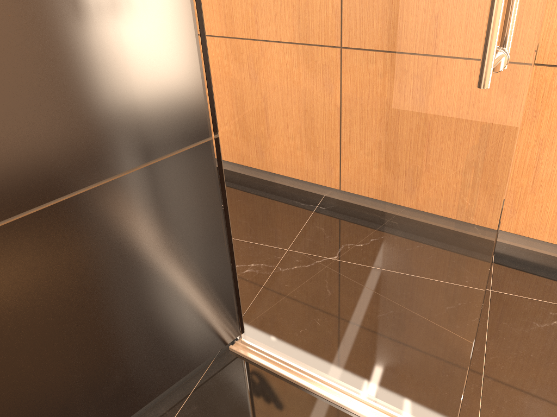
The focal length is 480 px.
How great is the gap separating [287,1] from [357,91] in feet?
0.90

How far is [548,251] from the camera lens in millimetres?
2399

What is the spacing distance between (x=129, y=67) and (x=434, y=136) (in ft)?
2.58

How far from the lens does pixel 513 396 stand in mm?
1730

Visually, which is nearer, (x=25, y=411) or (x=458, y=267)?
(x=458, y=267)

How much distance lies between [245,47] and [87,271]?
2.51ft

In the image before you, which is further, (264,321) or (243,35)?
(264,321)

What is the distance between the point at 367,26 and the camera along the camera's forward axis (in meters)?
1.08

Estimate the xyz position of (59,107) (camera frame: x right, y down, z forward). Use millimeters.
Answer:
(-529, -244, 1162)

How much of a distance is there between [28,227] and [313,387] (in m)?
1.14

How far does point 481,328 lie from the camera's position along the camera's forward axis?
6.61 feet

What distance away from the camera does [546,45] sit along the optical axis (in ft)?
6.39

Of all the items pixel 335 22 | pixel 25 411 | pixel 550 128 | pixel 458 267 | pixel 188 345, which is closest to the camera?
pixel 335 22

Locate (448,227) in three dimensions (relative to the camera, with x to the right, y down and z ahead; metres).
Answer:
(0.42, 0.05, 1.20)

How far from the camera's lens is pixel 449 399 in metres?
1.47

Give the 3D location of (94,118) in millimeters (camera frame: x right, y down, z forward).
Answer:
(-471, -232, 1234)

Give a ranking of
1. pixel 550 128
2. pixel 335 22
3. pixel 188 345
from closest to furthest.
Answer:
pixel 335 22 < pixel 188 345 < pixel 550 128

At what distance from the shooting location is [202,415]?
1741 millimetres

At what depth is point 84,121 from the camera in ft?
3.99

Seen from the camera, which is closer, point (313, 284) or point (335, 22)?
point (335, 22)

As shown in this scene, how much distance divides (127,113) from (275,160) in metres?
0.43

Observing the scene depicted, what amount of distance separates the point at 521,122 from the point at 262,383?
1.32 meters

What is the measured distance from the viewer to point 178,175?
4.87 ft
